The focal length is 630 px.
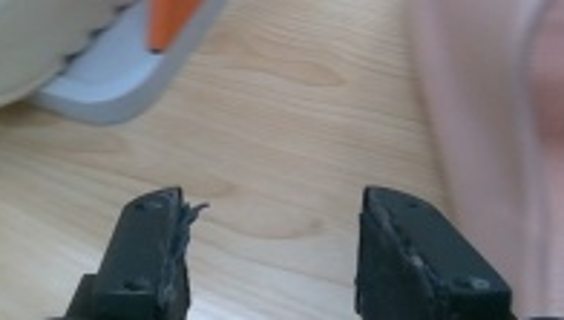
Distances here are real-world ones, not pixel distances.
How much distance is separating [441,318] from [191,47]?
199 mm

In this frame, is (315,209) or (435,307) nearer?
(435,307)

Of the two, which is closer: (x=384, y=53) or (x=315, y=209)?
(x=315, y=209)

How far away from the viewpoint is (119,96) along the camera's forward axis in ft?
0.756

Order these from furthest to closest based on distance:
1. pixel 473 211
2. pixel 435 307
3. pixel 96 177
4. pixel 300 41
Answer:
pixel 300 41, pixel 96 177, pixel 473 211, pixel 435 307

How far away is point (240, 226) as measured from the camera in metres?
0.203

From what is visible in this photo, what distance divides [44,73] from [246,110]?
0.079 meters

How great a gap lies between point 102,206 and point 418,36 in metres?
0.125

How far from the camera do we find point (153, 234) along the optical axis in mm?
86

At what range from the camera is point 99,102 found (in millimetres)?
231

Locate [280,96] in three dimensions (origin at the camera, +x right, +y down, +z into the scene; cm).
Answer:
(-0.1, -2.3, 23.5)

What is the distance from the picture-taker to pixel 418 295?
7.9 cm

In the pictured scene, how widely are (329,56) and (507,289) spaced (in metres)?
0.177

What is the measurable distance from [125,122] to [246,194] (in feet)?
0.204

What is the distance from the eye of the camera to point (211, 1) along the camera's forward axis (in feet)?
0.858

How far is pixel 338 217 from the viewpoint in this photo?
200 mm

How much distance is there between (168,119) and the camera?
236mm

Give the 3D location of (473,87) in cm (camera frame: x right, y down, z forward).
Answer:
(5.2, -1.9, 17.8)

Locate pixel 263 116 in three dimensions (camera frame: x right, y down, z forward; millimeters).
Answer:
(-7, -15, 230)

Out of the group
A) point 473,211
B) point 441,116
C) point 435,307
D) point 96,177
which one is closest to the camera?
point 435,307

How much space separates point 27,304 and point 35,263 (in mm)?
15

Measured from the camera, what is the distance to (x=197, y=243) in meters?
0.201

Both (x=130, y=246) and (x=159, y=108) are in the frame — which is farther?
(x=159, y=108)
